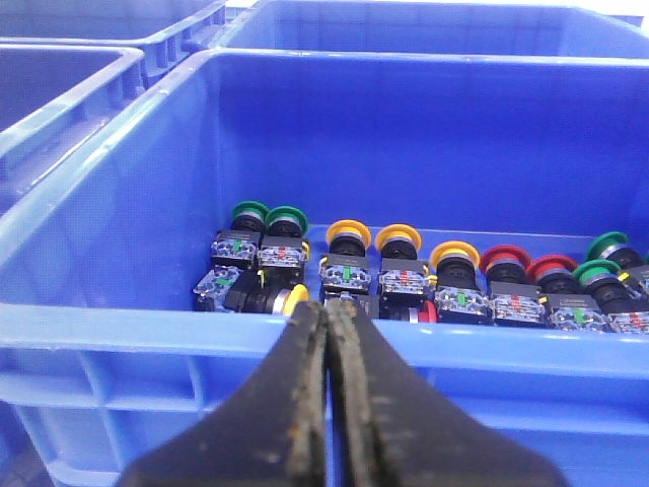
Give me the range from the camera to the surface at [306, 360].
Roughly 8.5 centimeters.
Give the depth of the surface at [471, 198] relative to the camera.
43.8 centimeters or so.
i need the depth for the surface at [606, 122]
Approximately 40.2 centimeters.
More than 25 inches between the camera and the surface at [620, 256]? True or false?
false
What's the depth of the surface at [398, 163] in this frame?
The surface at [398, 163] sits about 42.9 centimeters away.
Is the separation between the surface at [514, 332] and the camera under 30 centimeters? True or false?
true
